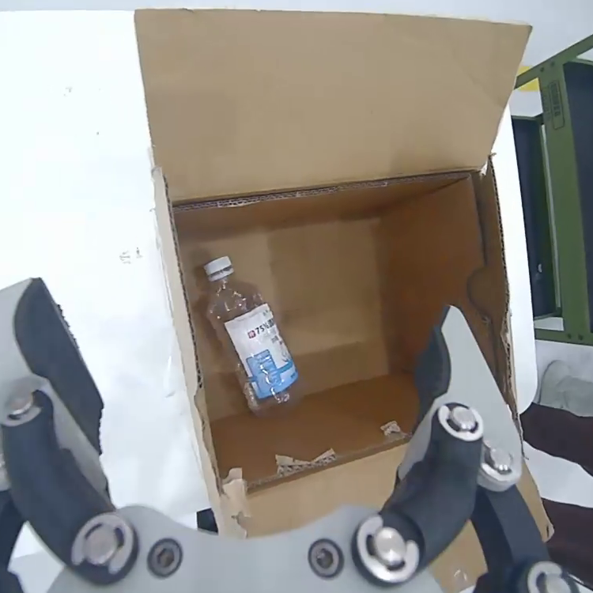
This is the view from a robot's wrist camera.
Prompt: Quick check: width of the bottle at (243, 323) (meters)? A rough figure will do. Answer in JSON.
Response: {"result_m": 0.06}

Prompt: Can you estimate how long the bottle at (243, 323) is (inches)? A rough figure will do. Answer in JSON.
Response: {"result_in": 7}

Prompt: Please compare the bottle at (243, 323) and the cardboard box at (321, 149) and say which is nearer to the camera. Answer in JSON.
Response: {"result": "cardboard box"}

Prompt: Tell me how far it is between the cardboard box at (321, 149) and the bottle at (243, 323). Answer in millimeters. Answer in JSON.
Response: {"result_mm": 187}

